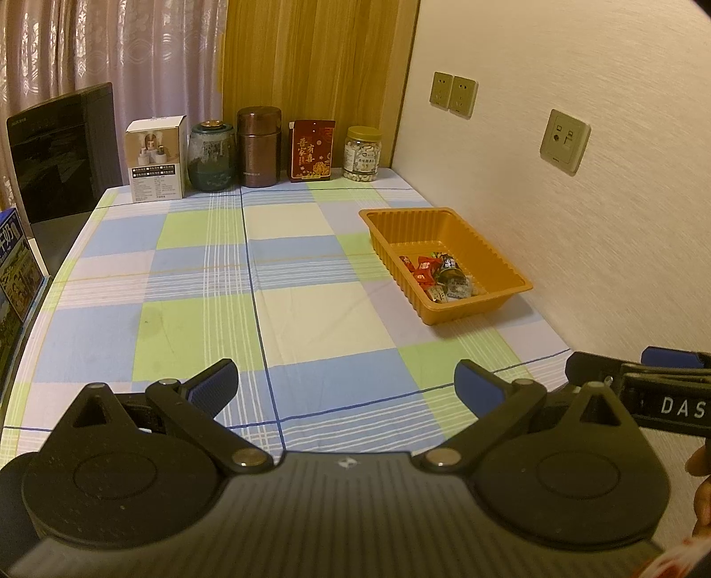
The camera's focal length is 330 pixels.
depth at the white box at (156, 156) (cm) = 62.2
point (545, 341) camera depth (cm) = 47.0
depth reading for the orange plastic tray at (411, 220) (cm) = 63.4
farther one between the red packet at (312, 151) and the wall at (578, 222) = red packet
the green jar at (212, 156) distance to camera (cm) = 69.5
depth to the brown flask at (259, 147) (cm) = 73.1
